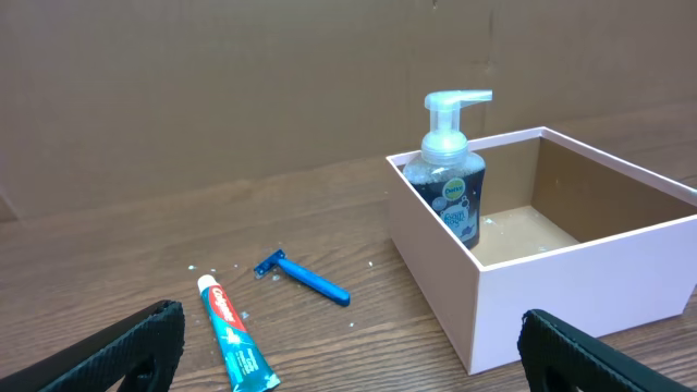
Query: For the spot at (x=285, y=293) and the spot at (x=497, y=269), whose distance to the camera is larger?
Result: the spot at (x=285, y=293)
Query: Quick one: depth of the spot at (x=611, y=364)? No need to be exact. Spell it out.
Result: six centimetres
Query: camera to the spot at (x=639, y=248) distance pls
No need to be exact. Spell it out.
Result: twenty-three centimetres
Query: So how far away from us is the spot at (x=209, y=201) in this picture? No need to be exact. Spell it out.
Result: fifty-five centimetres
